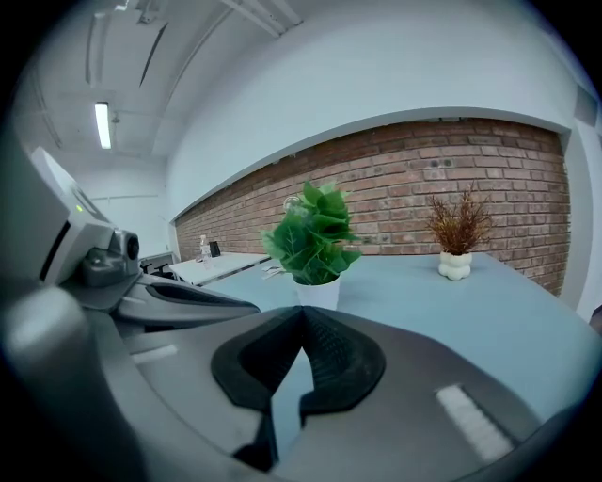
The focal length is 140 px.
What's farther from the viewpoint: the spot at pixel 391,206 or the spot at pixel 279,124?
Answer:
the spot at pixel 279,124
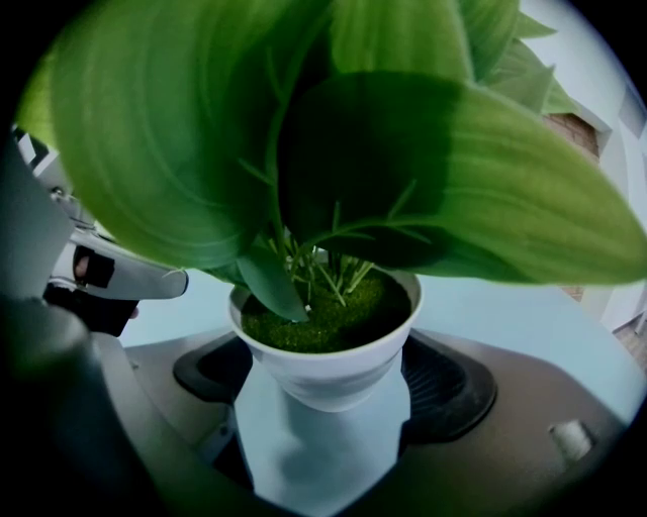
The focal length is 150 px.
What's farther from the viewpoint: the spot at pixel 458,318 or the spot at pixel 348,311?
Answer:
the spot at pixel 458,318
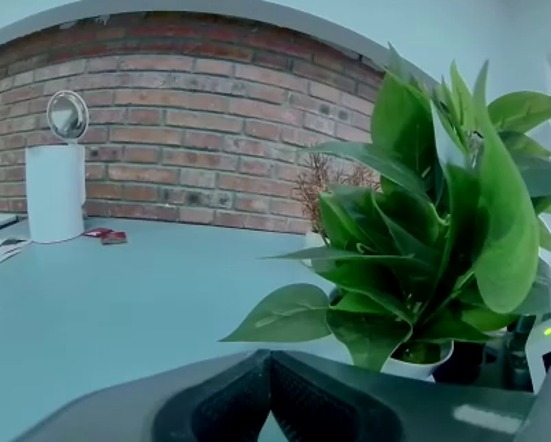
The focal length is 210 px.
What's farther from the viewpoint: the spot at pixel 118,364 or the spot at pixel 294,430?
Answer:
the spot at pixel 118,364
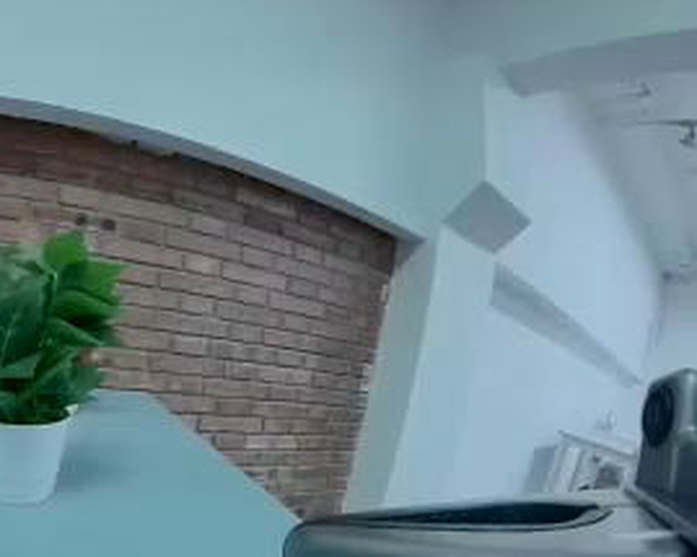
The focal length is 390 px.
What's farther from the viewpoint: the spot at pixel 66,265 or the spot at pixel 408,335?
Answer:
the spot at pixel 408,335
